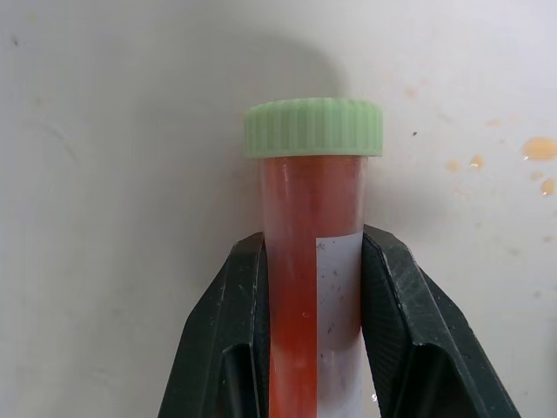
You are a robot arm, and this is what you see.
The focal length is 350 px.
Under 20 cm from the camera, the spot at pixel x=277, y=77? Yes
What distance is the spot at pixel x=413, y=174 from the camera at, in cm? 10.2 cm
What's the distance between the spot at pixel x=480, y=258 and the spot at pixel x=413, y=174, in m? 0.036 m
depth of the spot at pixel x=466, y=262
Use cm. 10.8 cm
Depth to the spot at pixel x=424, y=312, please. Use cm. 6.2 cm
